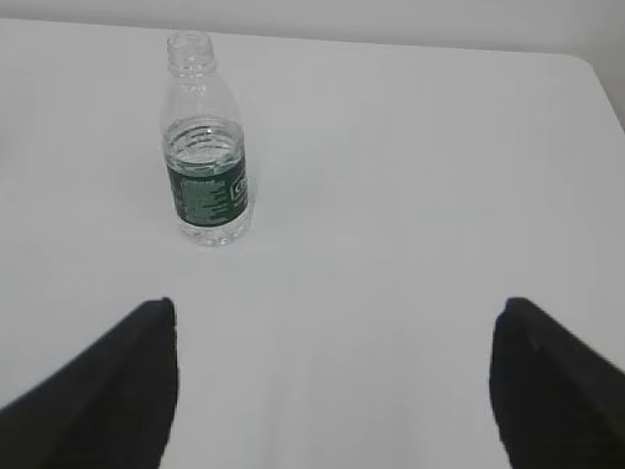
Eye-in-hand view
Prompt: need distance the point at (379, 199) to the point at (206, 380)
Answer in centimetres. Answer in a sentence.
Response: It's about 22.1cm.

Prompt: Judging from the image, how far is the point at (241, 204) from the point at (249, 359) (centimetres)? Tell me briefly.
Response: Straight line: 12.7cm.

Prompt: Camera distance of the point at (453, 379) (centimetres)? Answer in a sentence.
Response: It's roughly 41.7cm from the lens.

